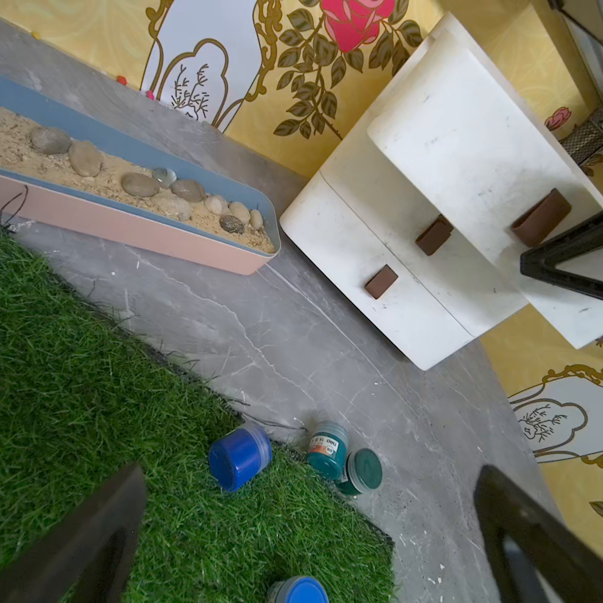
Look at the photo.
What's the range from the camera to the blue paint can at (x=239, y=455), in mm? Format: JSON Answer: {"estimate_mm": 228}
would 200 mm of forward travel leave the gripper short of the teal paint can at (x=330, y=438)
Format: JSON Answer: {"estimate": false}
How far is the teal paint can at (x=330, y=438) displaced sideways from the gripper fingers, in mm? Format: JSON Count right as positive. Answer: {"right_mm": 23}
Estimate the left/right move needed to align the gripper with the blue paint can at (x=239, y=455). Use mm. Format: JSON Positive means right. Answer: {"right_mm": -44}
